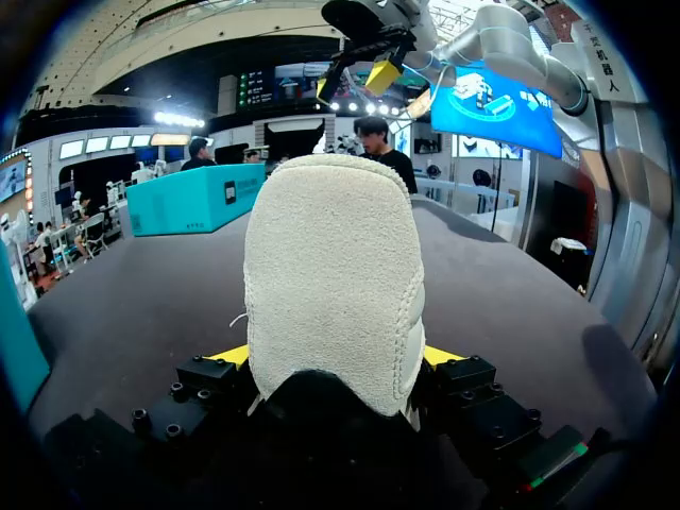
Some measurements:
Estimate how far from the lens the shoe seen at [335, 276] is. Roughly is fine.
approximately 6 cm
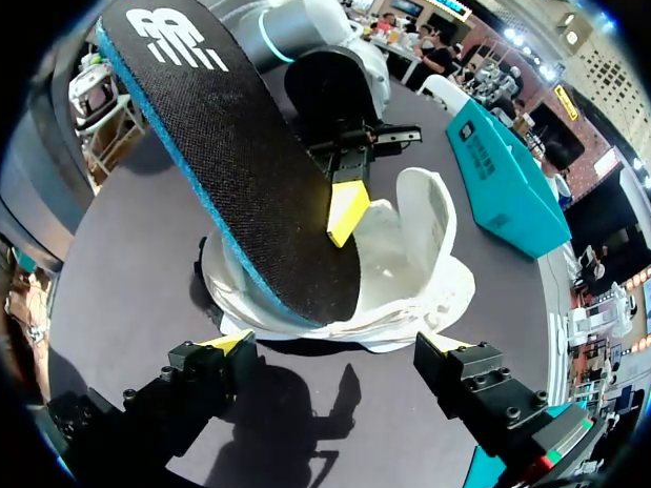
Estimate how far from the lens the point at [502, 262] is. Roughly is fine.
approximately 34 cm
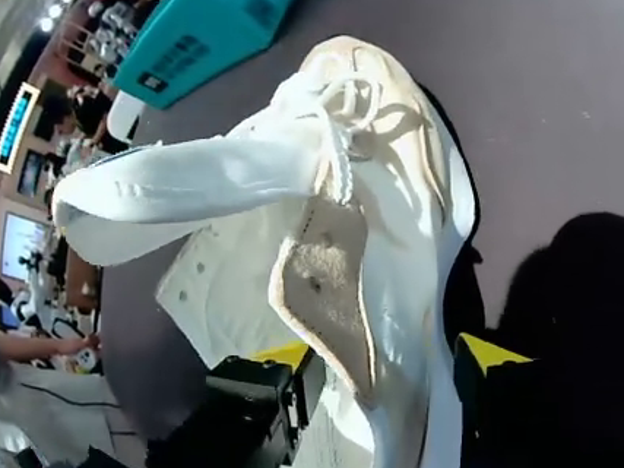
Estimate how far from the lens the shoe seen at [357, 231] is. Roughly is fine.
approximately 9 cm
